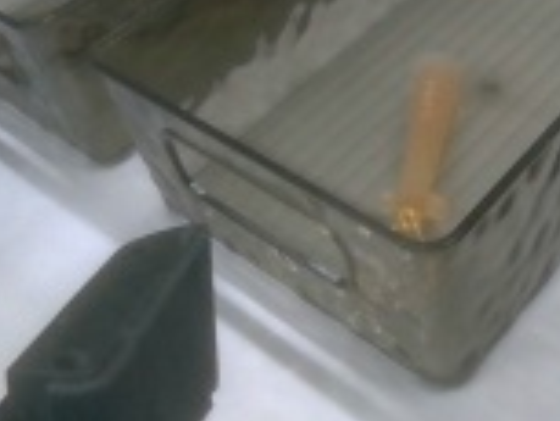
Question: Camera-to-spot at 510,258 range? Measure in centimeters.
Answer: around 23.3 cm

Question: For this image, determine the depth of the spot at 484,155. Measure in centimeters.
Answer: around 31.4 cm

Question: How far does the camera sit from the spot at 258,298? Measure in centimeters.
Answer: around 29.5 cm

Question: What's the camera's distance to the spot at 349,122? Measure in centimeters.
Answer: around 34.5 cm

